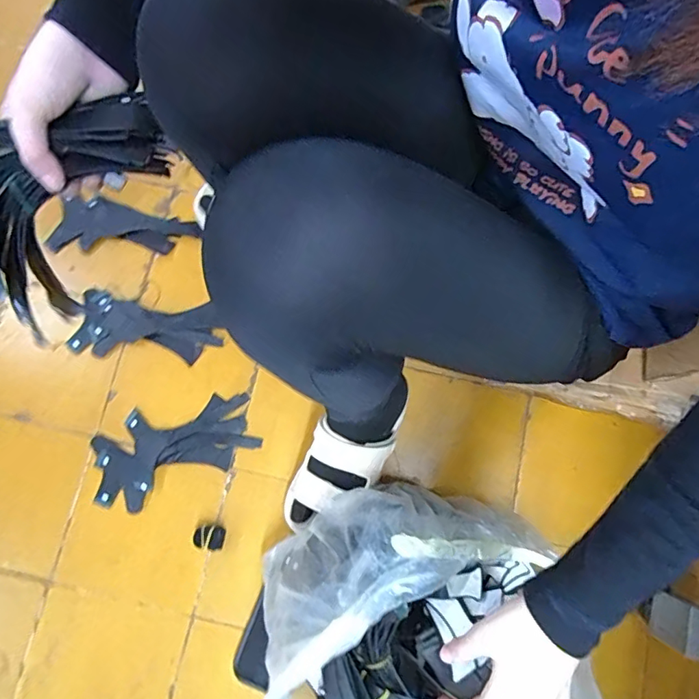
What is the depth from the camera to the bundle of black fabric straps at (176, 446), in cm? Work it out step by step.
Edge pixels: (96, 467), (249, 397)
Real size across the line of sight ≈ 24.4 cm
Apparent size = √((249 − 96)² + (467 − 397)²) = 168 px
Focal length ≈ 490 px
Distance = focal length × real size ÷ apparent size = 490 × 24.4 ÷ 168 = 71.2 cm
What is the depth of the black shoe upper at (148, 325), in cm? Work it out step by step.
Edge pixels: (80, 324), (223, 341)
Real size across the line of sight ≈ 21.7 cm
Apparent size = √((223 − 80)² + (341 − 324)²) = 144 px
Distance = focal length × real size ÷ apparent size = 490 × 21.7 ÷ 144 = 73.8 cm
